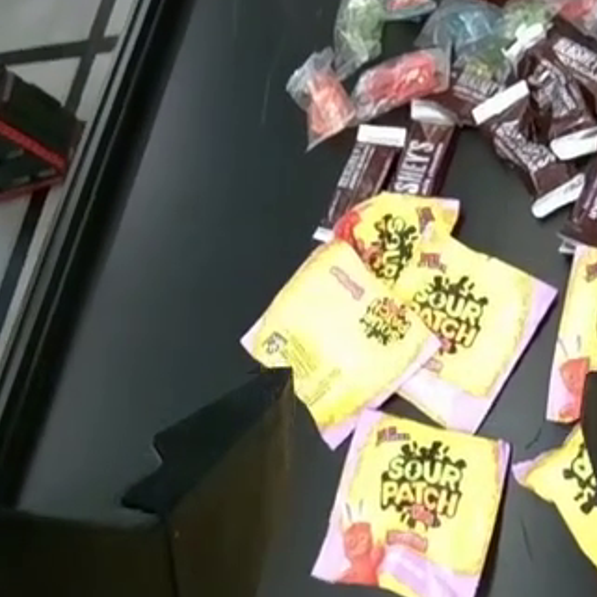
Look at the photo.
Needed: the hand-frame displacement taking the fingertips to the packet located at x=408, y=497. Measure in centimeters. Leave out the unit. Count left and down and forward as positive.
(0, 12, 12)
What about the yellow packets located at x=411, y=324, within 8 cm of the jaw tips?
No
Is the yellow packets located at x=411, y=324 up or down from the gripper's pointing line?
down
